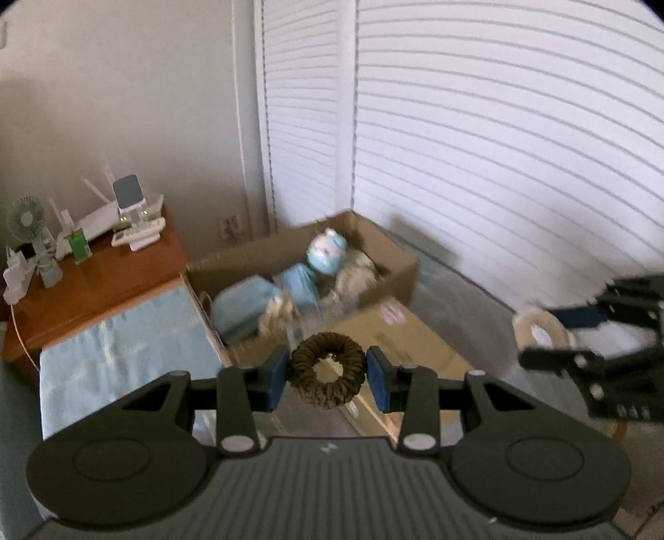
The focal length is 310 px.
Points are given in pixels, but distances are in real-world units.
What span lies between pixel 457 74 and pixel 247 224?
0.859 metres

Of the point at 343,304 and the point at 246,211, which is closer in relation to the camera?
the point at 343,304

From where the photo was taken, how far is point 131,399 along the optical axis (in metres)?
0.071

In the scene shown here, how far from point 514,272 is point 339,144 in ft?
1.210

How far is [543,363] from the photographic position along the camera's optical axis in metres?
0.157

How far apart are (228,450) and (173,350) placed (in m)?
0.299

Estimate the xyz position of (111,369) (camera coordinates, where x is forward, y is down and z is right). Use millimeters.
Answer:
(282, 104, -250)

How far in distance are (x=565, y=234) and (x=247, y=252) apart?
36.8 centimetres

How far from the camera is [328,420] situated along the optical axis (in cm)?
25.3

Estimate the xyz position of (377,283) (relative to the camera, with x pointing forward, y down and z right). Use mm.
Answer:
(293, 5, 46)

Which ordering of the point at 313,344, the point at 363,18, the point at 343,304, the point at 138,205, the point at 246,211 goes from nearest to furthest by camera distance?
the point at 313,344 → the point at 343,304 → the point at 363,18 → the point at 138,205 → the point at 246,211

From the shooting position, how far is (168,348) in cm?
31.2

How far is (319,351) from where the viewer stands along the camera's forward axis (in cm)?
14.0

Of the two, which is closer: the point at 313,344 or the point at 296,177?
the point at 313,344

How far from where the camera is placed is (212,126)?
0.779 m

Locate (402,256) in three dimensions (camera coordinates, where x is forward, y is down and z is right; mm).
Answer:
(342, -25, 84)

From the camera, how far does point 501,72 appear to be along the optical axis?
9.76 inches

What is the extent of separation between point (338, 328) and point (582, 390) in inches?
7.69

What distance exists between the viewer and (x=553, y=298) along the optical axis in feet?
1.009

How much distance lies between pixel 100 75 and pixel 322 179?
67.0cm

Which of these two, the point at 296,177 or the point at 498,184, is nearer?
the point at 498,184

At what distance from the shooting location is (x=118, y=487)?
1.48 inches

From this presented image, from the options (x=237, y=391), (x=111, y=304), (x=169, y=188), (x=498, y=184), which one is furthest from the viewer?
(x=169, y=188)
